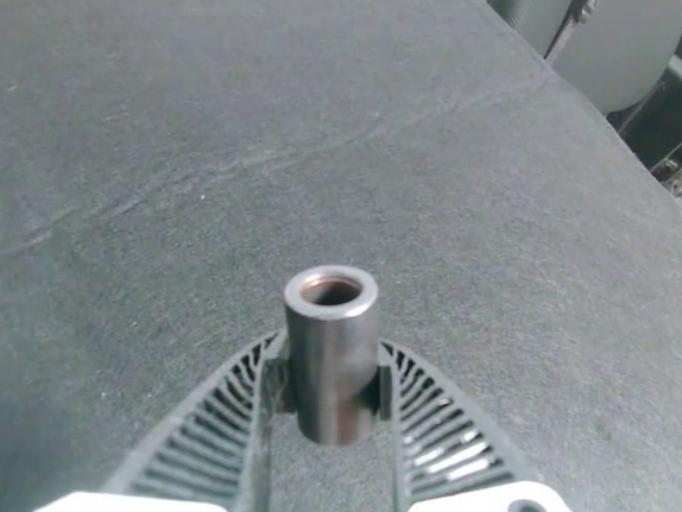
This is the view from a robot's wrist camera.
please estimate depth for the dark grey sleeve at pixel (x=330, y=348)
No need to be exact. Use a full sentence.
Seen from the camera, the dark grey sleeve at pixel (x=330, y=348) lies at a depth of 5 in.
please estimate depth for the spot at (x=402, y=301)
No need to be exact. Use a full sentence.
Seen from the camera, the spot at (x=402, y=301) lies at a depth of 11 in.
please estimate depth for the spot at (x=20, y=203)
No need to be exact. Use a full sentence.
Seen from the camera, the spot at (x=20, y=203) lies at a depth of 10 in.
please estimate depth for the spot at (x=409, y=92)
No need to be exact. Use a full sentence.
Seen from the camera, the spot at (x=409, y=92) lies at a depth of 15 in.
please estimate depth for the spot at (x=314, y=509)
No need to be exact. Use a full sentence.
Seen from the camera, the spot at (x=314, y=509) lies at a depth of 8 in.
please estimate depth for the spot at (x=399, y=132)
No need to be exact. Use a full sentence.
Seen from the camera, the spot at (x=399, y=132) lies at a depth of 14 in.
